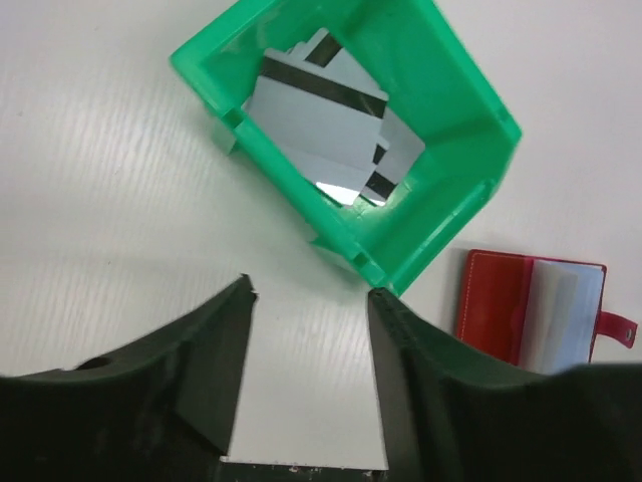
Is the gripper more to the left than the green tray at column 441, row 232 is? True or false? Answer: True.
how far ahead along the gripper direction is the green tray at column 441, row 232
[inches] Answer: 3.3 inches.
